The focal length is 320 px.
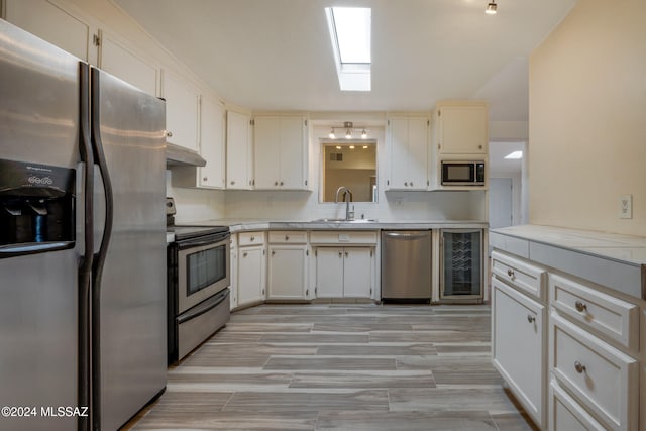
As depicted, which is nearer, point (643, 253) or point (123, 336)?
point (643, 253)

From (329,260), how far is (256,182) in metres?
1.33

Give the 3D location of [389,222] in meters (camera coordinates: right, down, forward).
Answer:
(0.75, 0.08, 3.61)

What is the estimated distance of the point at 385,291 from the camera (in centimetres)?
361

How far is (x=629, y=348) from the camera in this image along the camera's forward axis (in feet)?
3.12

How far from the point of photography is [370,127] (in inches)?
166

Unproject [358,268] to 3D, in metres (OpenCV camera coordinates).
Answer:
(0.41, 0.61, 3.65)

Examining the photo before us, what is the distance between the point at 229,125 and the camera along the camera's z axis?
12.2ft

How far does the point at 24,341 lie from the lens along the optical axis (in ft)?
3.47

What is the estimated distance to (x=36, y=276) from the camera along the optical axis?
3.58ft

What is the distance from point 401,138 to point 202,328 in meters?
3.01

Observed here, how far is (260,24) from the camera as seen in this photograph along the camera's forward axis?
2115mm

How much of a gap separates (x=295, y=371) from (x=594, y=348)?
5.38 ft

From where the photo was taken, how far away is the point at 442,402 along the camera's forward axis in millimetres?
1798

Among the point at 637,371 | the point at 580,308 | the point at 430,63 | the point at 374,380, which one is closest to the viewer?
the point at 637,371

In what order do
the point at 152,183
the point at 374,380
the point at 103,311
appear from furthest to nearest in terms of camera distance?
1. the point at 374,380
2. the point at 152,183
3. the point at 103,311

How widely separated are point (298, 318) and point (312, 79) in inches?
91.4

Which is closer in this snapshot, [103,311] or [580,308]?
[580,308]

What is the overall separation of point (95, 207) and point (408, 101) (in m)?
3.21

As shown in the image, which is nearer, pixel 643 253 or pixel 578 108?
pixel 643 253

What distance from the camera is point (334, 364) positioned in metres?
2.23

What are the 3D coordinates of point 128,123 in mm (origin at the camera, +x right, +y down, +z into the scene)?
(-932, -441, 1530)

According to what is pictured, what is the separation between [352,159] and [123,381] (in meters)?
3.44
